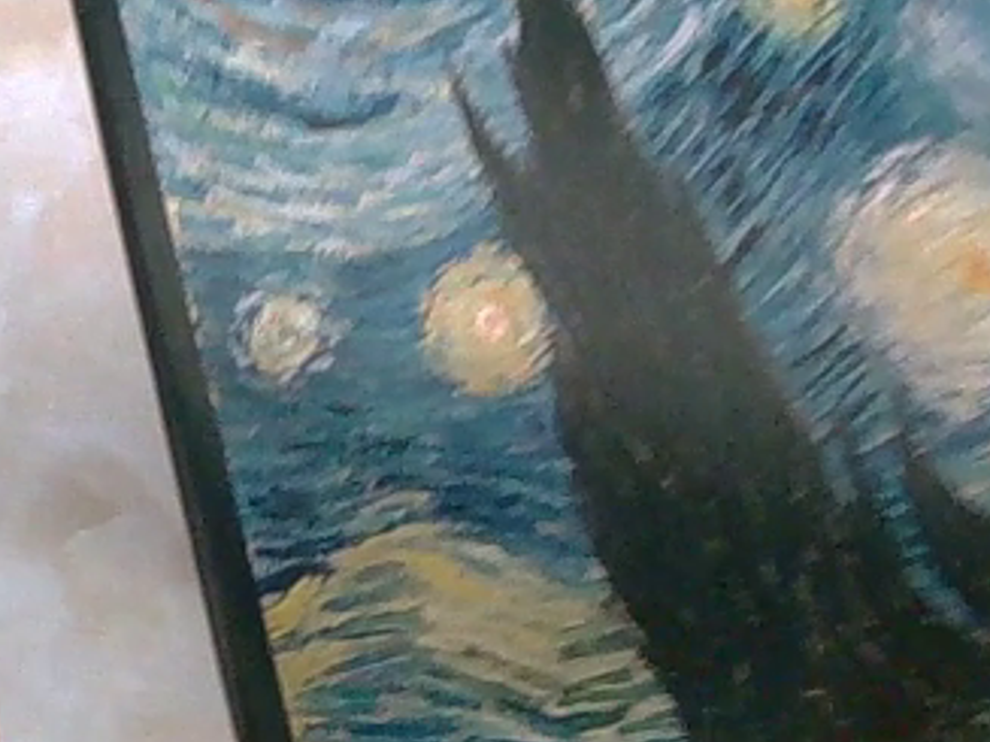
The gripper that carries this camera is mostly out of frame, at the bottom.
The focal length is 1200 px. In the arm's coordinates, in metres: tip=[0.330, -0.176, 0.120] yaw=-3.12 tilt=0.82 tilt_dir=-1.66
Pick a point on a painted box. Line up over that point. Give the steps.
Painted box: at (837, 298)
Where the gripper would land: (555, 709)
Offset right in the image ≈ 0.030 m
Offset up in the image ≈ 0.042 m
Image right, in the arm's axes = (cos(yaw), sin(yaw)) = (cos(-3.12), sin(-3.12)) = (-1.000, -0.022)
Image up, in the arm's axes = (-sin(yaw), cos(yaw)) = (0.022, -1.000)
Move = offset right * image right + offset up * image up = 0.030 * (-1.000, -0.022) + 0.042 * (0.022, -1.000) = (-0.029, -0.043) m
New position = tip + move = (0.330, -0.176) + (-0.029, -0.043) = (0.301, -0.219) m
Distance to move = sqrt((-0.029)^2 + (-0.043)^2) = 0.052 m
Lined up already (within 0.02 m)? 0.052 >= 0.02, so no
